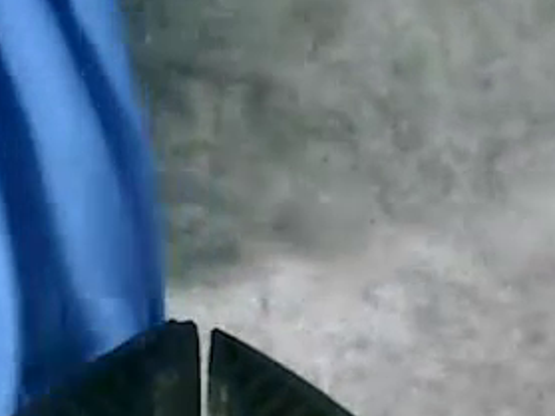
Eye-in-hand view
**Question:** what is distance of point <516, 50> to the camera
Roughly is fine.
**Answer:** Maybe 0.11 metres.

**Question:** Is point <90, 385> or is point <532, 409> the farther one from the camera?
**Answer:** Point <532, 409> sits farther back.

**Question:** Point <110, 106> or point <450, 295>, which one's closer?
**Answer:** That would be point <110, 106>.

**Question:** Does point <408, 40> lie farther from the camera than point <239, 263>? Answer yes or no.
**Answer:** no

